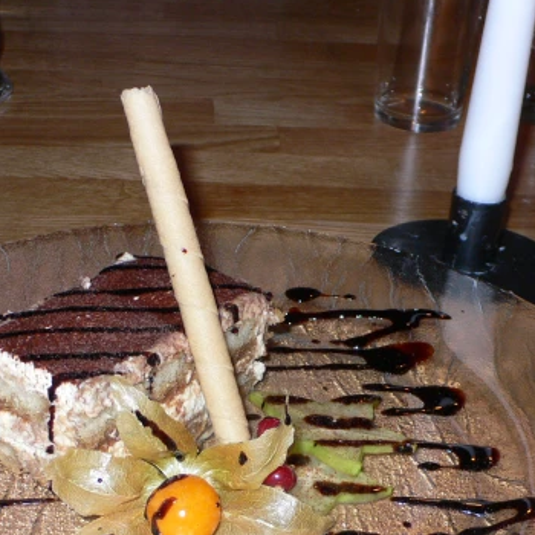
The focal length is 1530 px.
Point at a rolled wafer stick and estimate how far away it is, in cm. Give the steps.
Position in the image: (185, 265)
Endpoints: (136, 87), (234, 442)
Apparent span = sqrt((234 - 136)^2 + (442 - 87)^2) = 368 px
Physical span ≈ 11.0 cm
Distance = focal length * physical span / apparent span = 1530 * 11.0 / 368 = 45.7 cm
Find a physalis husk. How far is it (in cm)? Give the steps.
Position in the image: (167, 465)
Endpoints: (60, 496), (326, 517)
Apparent span = sqrt((326 - 60)^2 + (517 - 496)^2) = 267 px
Physical span ≈ 7.6 cm
Distance = focal length * physical span / apparent span = 1530 * 7.6 / 267 = 43.6 cm
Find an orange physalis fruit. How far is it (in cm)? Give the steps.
Position in the image: (184, 511)
Endpoints: (147, 520), (220, 503)
Apparent span = sqrt((220 - 147)^2 + (520 - 503)^2) = 75 px
Physical span ≈ 2.1 cm
Distance = focal length * physical span / apparent span = 1530 * 2.1 / 75 = 42.8 cm
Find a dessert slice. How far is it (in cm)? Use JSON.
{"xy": [95, 350], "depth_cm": 45.6}
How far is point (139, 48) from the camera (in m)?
0.75
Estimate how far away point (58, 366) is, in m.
0.45
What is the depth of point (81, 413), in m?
0.45
